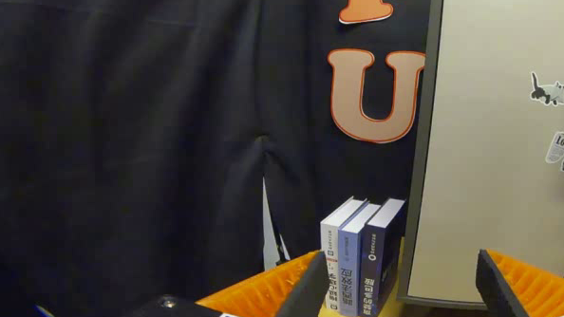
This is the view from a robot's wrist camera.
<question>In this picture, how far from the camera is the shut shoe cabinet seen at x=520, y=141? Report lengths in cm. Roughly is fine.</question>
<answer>Approx. 29 centimeters</answer>
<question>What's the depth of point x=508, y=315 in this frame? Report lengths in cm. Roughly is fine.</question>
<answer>Approx. 8 centimeters</answer>
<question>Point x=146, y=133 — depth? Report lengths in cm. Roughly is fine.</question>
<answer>Approx. 77 centimeters</answer>
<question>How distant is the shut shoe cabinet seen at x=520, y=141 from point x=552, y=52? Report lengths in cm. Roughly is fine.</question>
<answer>Approx. 14 centimeters</answer>
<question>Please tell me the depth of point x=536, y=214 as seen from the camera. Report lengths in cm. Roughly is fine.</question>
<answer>Approx. 30 centimeters</answer>
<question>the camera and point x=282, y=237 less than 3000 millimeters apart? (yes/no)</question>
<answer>Yes</answer>
